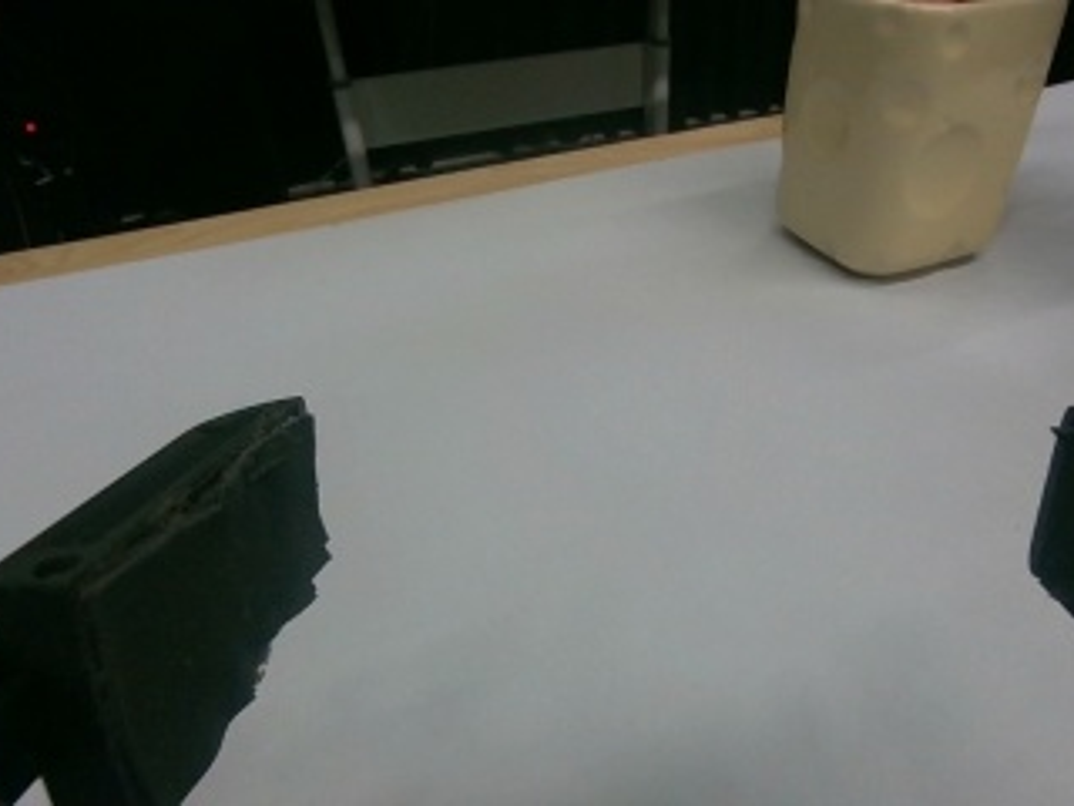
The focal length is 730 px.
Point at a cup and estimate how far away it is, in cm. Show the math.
Position in the image: (911, 129)
Edges: (782, 124), (1026, 144)
Apparent span = sqrt((1026 - 782)**2 + (144 - 124)**2) = 245 px
True span ~ 10.1 cm
Distance = focal length * true span / apparent span = 730 * 10.1 / 245 = 30.1 cm
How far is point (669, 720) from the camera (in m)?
0.17
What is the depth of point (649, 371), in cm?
27.3
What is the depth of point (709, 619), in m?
0.19
